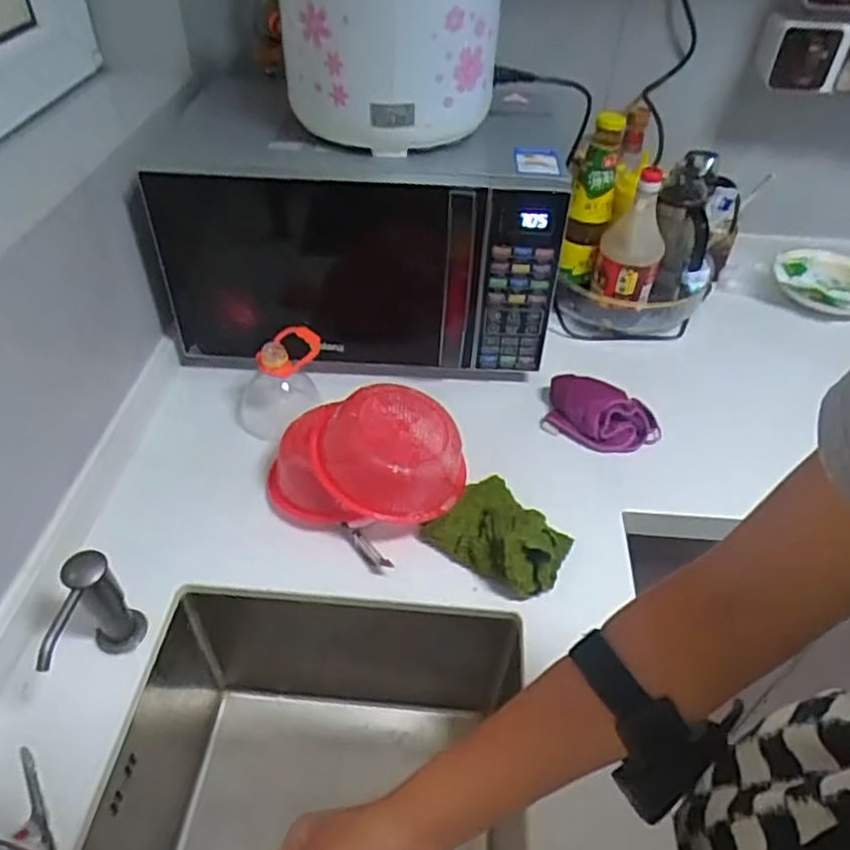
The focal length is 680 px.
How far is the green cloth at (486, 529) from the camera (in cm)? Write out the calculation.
Endpoints: (456, 504), (552, 587)
True size ≈ 13.5 cm
Apparent size = sqrt((552 - 456)^2 + (587 - 504)^2) = 127 px
Distance from the camera = focal length * true size / apparent size = 680 * 13.5 / 127 = 72.3 cm
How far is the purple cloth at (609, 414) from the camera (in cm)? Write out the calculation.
Endpoints: (550, 384), (659, 438)
True size ≈ 15.8 cm
Apparent size = sqrt((659 - 550)^2 + (438 - 384)^2) = 122 px
Distance from the camera = focal length * true size / apparent size = 680 * 15.8 / 122 = 88.1 cm
